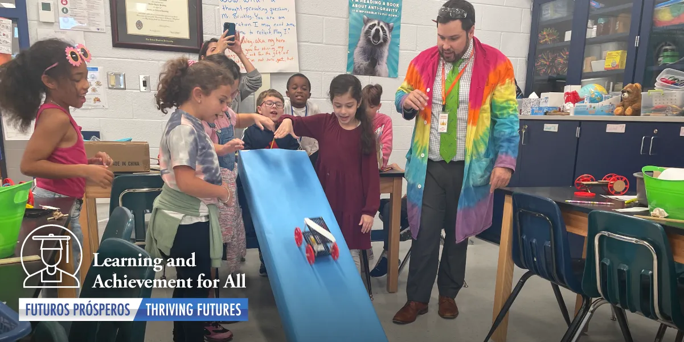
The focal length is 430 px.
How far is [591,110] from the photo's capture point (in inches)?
125

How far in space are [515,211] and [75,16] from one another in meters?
3.04

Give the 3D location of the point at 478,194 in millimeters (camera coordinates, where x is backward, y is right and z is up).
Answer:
(-2070, 655, -112)

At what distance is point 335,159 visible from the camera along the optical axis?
6.97ft

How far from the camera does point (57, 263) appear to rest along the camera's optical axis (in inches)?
41.4

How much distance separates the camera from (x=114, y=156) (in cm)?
225

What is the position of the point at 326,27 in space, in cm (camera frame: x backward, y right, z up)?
(-352, -13, 118)

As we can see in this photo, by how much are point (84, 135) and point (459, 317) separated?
275 cm

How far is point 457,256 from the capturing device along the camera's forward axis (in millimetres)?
2193

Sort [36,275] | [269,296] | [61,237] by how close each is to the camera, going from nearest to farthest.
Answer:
[36,275] < [61,237] < [269,296]

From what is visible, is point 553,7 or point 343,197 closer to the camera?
point 343,197

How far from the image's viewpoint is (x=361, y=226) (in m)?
2.15

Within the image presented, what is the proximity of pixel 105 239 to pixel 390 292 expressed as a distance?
184cm

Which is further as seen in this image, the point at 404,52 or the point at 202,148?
the point at 404,52

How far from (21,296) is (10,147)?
2.73m

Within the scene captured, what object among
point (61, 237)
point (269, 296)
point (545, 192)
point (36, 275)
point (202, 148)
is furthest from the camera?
point (269, 296)

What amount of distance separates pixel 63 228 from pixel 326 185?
1204mm

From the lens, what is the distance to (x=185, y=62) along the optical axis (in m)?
1.56

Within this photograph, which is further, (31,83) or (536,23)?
(536,23)

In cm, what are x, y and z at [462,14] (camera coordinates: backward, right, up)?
(-190, 53, 69)

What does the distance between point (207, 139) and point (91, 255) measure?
0.96 meters

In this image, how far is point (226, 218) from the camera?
1.83 metres

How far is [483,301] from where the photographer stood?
2.46 m
